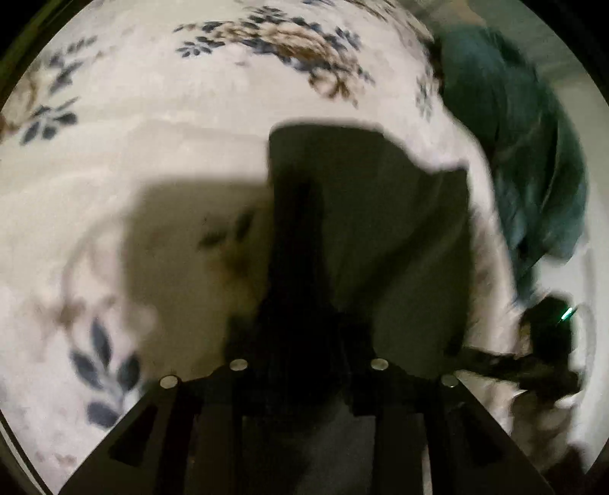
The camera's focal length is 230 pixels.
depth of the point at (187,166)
around 128 millimetres

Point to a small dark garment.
(381,229)

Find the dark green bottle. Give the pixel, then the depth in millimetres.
I can't answer that: there isn't a dark green bottle in the photo.

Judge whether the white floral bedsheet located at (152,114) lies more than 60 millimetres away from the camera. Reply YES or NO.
YES

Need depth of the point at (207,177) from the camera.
around 134 millimetres

